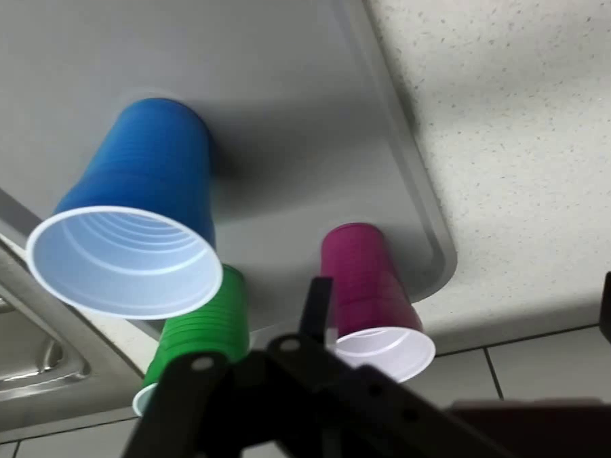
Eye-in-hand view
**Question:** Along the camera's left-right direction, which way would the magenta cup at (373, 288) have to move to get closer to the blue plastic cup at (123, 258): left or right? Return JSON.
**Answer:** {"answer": "left"}

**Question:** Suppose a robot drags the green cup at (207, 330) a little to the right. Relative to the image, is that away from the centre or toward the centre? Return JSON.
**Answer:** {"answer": "toward the centre"}

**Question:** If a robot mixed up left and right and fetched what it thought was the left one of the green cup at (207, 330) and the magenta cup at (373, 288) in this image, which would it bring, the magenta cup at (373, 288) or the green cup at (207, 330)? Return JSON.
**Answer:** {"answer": "the magenta cup"}

